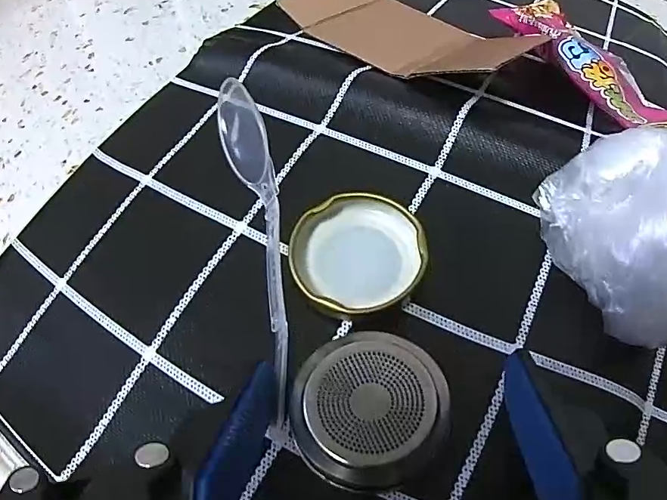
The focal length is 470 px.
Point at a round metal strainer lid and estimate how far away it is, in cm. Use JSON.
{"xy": [371, 397], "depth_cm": 11.1}
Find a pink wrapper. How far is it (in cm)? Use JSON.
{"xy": [598, 73], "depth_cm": 17.9}
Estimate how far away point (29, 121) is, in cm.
18.2
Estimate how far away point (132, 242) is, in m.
0.146
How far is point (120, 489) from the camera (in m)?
0.061
